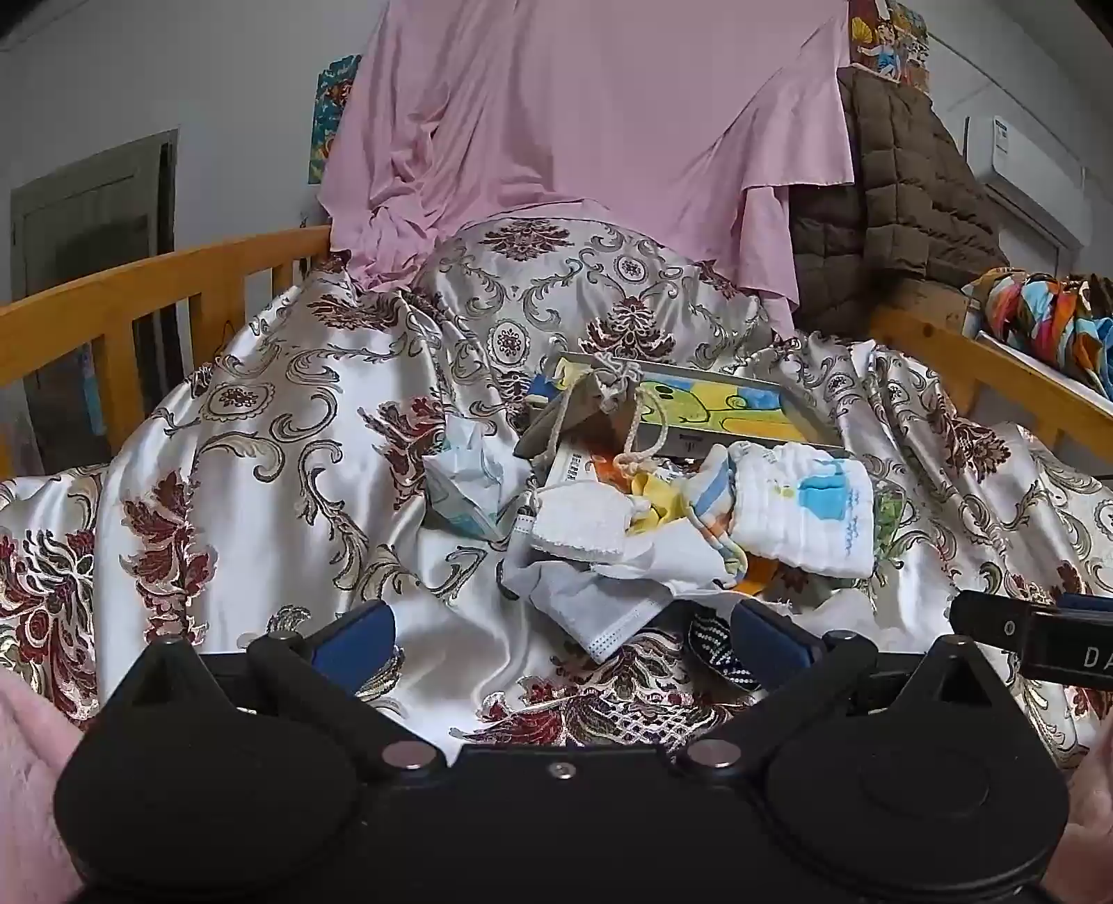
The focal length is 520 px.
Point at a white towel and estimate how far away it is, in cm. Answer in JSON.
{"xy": [584, 524], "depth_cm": 29.4}
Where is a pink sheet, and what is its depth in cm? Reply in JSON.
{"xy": [592, 125], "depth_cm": 103.2}
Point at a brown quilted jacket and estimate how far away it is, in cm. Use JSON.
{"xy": [897, 187], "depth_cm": 71.8}
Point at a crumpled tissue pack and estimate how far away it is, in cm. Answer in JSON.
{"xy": [462, 479], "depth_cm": 34.0}
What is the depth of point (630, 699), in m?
0.252
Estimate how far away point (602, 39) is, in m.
0.942
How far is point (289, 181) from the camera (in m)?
1.080
